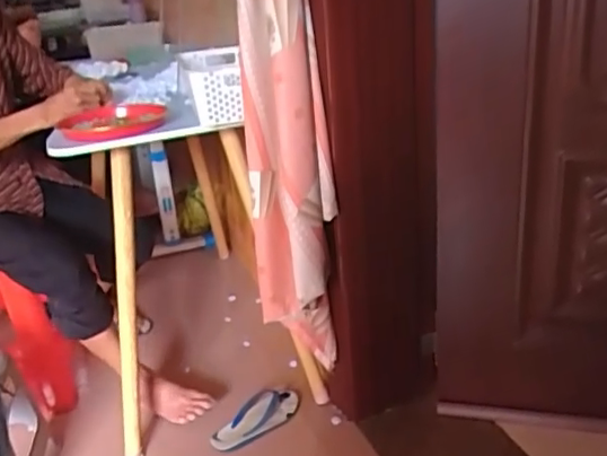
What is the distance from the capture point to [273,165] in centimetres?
127.7

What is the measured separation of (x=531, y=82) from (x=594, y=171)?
217mm

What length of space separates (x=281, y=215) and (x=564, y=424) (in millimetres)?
781

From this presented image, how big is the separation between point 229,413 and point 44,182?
72.2cm

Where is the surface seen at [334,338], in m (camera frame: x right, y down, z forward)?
(0.069, 0.246, 1.453)

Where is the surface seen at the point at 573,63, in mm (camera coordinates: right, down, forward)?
(457, -278, 1098)

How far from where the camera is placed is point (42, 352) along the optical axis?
1751 millimetres

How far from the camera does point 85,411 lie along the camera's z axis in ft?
5.391

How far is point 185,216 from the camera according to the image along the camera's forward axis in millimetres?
2586

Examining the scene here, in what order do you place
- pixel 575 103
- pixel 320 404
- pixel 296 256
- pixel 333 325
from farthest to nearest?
1. pixel 320 404
2. pixel 333 325
3. pixel 296 256
4. pixel 575 103

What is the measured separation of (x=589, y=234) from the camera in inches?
49.57

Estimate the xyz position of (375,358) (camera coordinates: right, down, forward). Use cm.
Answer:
(18.1, 32.9, 163.6)

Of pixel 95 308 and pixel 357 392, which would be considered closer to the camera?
pixel 95 308

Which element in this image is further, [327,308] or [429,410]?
[429,410]

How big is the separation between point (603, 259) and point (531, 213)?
0.159 m

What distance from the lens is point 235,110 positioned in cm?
125.6

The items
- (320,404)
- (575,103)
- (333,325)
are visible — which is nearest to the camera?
(575,103)

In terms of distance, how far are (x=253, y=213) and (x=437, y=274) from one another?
489 mm

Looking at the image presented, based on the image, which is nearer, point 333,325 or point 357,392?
point 333,325

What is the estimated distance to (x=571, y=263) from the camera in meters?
1.308

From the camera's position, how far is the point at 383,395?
1638 millimetres

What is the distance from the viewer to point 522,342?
1.435m

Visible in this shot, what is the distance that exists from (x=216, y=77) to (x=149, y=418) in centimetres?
86.9
